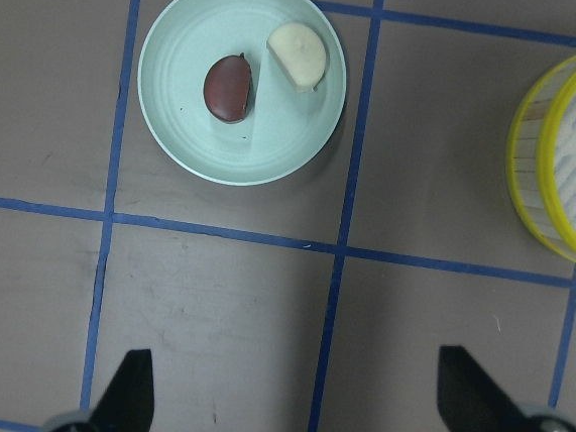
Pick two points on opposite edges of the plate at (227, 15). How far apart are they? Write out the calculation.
Actual span ≈ 19.9 cm
Opposite edges: (138, 80), (345, 80)
Apparent span = 345 − 138 = 207 px
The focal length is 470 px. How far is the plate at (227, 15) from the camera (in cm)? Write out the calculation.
Distance = focal length × actual span / apparent span = 470 × 19.9 / 207 = 45.2 cm
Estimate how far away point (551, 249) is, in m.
0.471
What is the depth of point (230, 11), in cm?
46.1
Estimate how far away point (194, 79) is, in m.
0.468
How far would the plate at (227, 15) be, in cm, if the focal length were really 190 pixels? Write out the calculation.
Distance = focal length × actual span / apparent span = 190 × 19.9 / 207 = 18.3 cm
